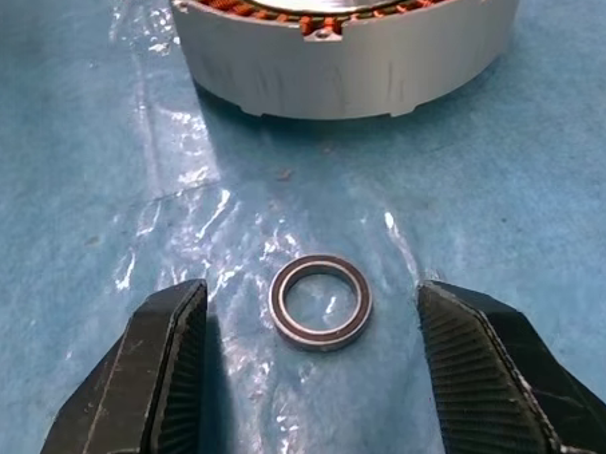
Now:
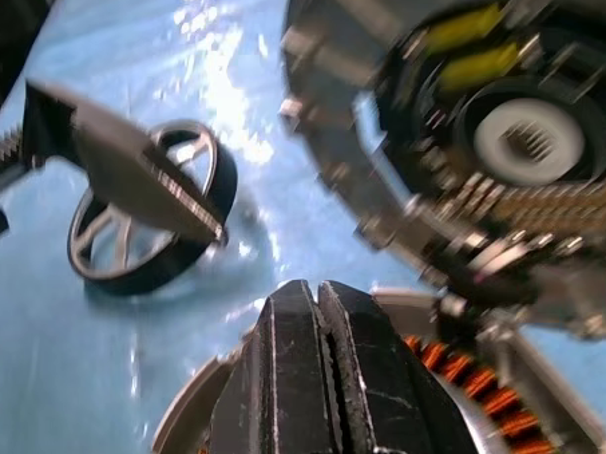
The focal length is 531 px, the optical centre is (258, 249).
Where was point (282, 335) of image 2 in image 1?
on the gripper
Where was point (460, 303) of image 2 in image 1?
out of view
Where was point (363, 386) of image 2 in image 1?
on the gripper
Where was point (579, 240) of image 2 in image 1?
out of view
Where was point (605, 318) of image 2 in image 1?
out of view
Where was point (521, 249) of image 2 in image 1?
out of view
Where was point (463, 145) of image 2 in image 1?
out of view
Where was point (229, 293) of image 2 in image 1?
out of view
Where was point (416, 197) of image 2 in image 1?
out of view
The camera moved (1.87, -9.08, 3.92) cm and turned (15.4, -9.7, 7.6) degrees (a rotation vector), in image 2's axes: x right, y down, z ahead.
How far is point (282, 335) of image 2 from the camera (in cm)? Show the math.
Match in image 1: it moves with the camera, so can't triangulate
Depth by eye ~ 7.5 cm
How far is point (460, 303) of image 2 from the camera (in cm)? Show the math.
Match in image 1: out of view, so can't triangulate
Depth by eye ~ 11.9 cm
